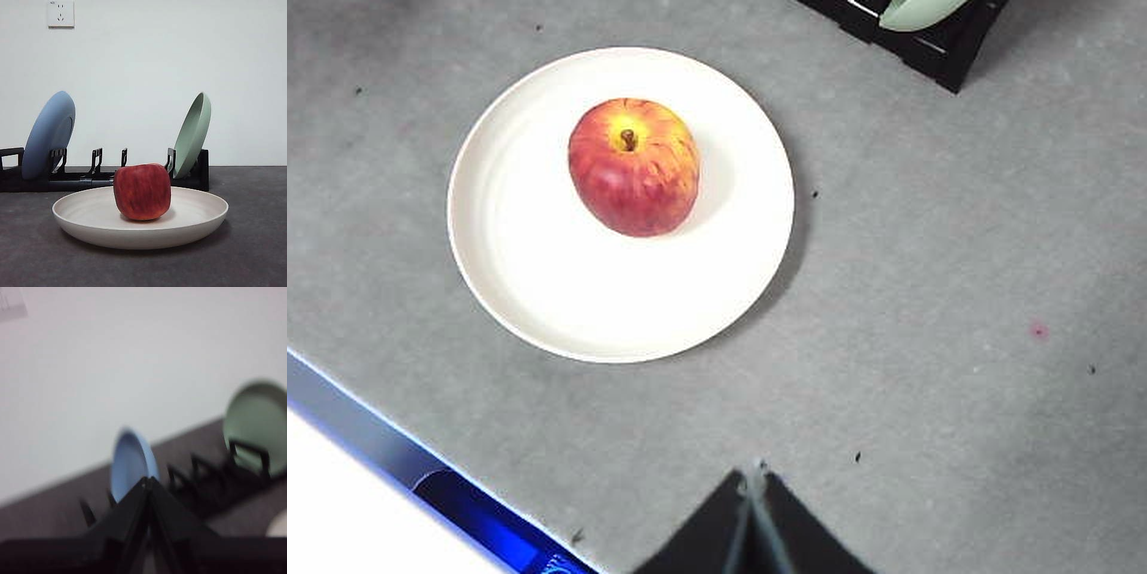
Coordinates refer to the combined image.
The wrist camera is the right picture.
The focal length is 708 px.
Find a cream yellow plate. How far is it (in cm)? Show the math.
Location: (559, 288)
Edges: (448, 206), (795, 206)
Size in pixels = 795 − 448 = 347 px
Real size ≈ 20.3 cm
Depth = focal length × real size / size in pixels = 708 × 20.3 / 347 = 41.4 cm
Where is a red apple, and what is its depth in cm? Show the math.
Location: (635, 168)
Edges: (633, 98), (633, 237)
Size in pixels = 237 − 98 = 139 px
Real size ≈ 7.3 cm
Depth = focal length × real size / size in pixels = 708 × 7.3 / 139 = 37.2 cm
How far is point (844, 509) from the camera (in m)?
0.40
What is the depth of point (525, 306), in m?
0.41
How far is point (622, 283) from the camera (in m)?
0.42
